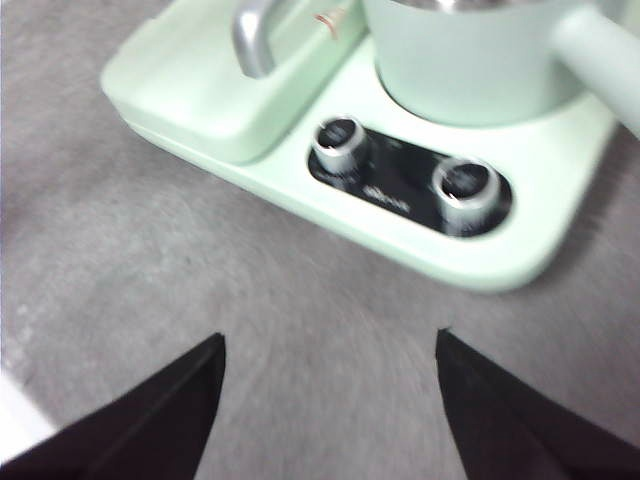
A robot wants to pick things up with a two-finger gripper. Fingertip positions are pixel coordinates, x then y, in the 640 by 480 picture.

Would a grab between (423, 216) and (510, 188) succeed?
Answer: Yes

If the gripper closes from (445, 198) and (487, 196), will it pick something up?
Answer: No

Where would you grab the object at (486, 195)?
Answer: [[415, 198], [520, 196]]

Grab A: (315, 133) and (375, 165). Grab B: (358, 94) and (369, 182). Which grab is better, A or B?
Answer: A

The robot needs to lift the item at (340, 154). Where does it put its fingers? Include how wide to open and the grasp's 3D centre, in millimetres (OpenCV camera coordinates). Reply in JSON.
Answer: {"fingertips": [[316, 174], [368, 127]], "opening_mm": 48, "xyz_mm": [10, -57, 293]}

